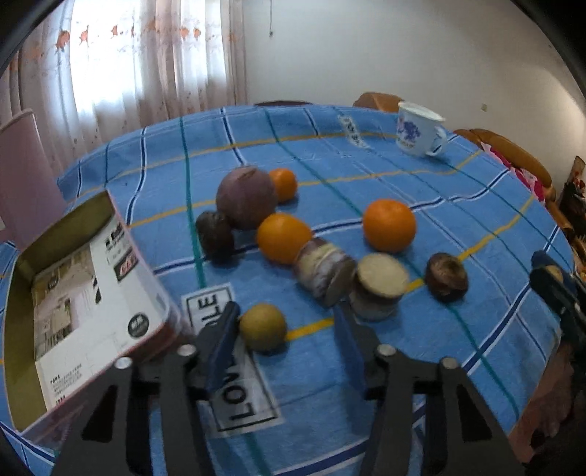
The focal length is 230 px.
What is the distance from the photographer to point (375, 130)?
0.400 metres

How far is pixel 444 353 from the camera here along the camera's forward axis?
4.16 inches

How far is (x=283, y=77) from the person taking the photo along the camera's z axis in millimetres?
1887

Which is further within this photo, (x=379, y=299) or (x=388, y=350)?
(x=379, y=299)

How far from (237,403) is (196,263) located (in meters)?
0.108

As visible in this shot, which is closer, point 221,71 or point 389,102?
point 389,102

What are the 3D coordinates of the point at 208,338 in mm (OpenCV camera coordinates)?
(-32, 36, 82)

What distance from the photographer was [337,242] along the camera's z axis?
0.595 ft

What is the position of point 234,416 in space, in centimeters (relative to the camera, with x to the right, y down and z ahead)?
(-2.7, 8.4, 8.8)

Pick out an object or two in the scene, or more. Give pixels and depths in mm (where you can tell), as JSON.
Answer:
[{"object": "white mug", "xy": [418, 129], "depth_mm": 327}, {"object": "tin box", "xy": [84, 304]}]

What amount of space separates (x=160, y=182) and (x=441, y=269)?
13.27 inches

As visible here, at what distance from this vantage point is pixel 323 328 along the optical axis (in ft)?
0.416

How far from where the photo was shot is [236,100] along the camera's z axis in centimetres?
188.2

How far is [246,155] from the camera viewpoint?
315mm

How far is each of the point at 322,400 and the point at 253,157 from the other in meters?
0.310

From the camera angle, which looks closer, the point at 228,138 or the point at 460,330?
the point at 460,330

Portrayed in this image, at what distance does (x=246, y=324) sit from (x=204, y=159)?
29.0 cm

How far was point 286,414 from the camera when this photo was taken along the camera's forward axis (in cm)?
9.0
